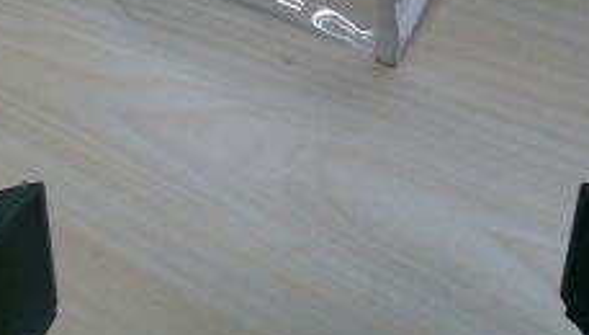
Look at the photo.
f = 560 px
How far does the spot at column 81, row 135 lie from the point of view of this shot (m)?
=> 0.236 m or so.
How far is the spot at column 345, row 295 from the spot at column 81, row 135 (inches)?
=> Just about 5.1 in.
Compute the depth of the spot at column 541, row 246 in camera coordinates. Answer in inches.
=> It's about 8.0 in away.
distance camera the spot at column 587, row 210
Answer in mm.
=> Roughly 87 mm from the viewpoint.
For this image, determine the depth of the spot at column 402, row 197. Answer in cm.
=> The depth is 21.4 cm.
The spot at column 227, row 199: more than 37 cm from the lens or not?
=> no
